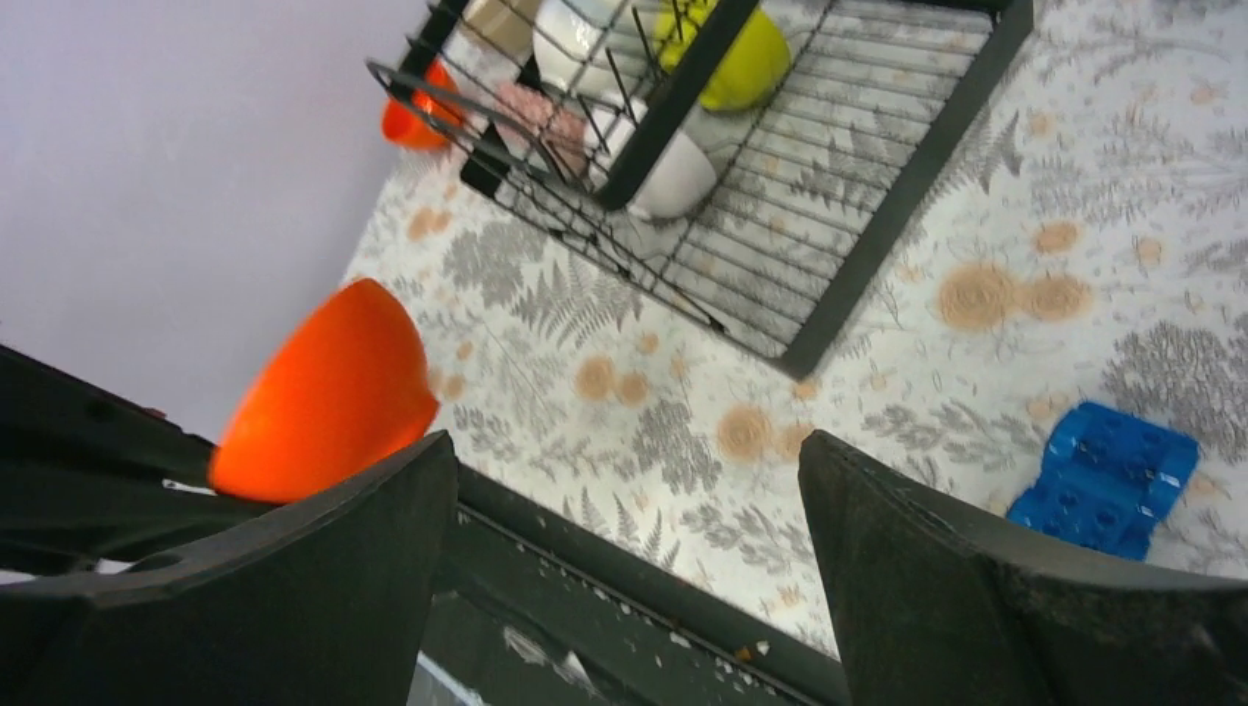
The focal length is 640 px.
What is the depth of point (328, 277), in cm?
86.6
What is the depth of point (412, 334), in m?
0.286
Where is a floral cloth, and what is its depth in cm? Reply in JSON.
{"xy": [1058, 293], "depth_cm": 36.7}
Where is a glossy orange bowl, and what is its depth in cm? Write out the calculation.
Location: (340, 403)
Edge pixels: (244, 498), (414, 328)
Span in pixels = sqrt((414 - 244)**2 + (498 - 328)**2) = 240 px
Actual span ~ 9.4 cm
Distance = focal length * actual span / span in pixels = 640 * 9.4 / 240 = 25.1 cm
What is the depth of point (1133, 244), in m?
0.354
